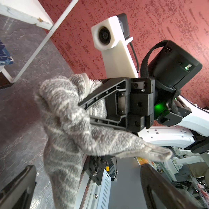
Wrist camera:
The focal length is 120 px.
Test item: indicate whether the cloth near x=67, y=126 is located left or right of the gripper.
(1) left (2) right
(1) left
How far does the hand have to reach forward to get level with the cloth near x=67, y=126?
16 mm.
